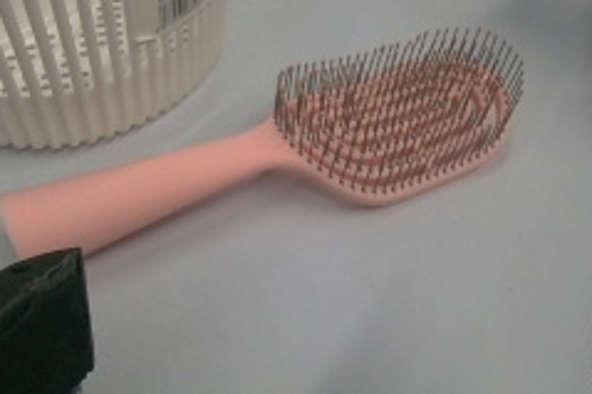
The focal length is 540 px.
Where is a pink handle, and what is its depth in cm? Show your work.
Position in the image: (82, 211)
Edges: (9, 234), (292, 154)
Span in the image = √((292 − 9)² + (234 − 154)²) = 294 px
Physical span ≈ 10.4 cm
Depth = focal length × physical span / span in the image = 540 × 10.4 / 294 = 19.1 cm
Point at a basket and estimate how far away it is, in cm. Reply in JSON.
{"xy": [50, 33], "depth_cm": 18.9}
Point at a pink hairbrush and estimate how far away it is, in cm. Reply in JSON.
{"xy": [390, 117], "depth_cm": 24.5}
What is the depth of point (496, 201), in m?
0.238
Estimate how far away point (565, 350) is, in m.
0.196
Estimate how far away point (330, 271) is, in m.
0.206
